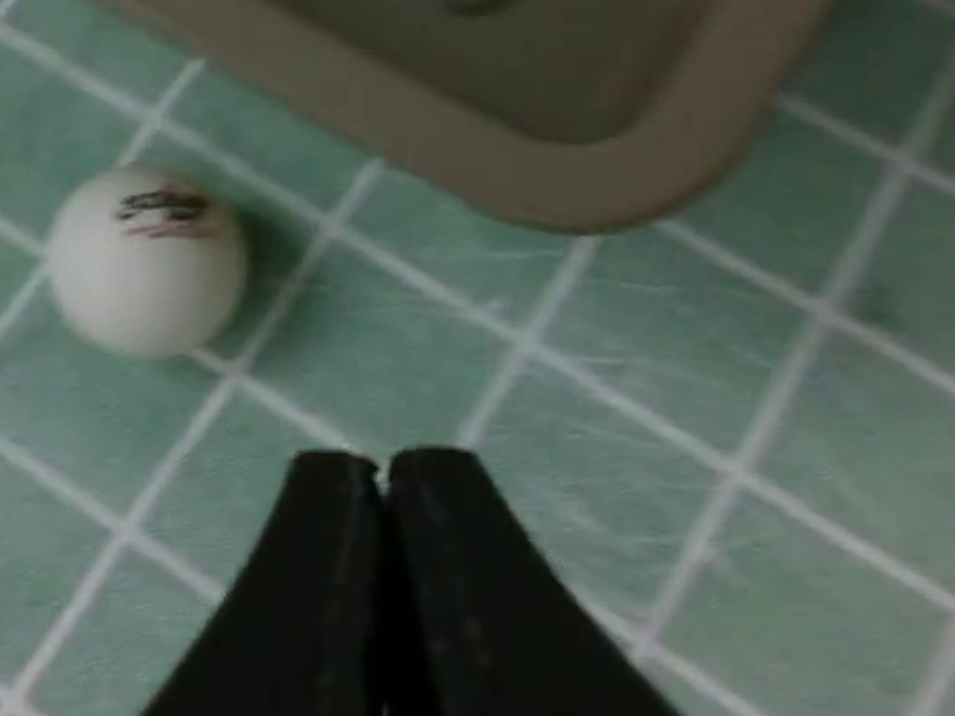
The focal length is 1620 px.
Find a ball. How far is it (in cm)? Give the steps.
Position in the image: (143, 251)
Opposite edges: (50, 232), (240, 295)
Apparent size = √((240 - 50)² + (295 - 232)²) = 200 px
Physical size ≈ 3.3 cm
Distance = focal length × physical size / apparent size = 1620 × 3.3 / 200 = 26.7 cm
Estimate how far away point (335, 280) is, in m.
0.282
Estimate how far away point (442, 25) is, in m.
0.297
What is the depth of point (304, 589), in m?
0.094
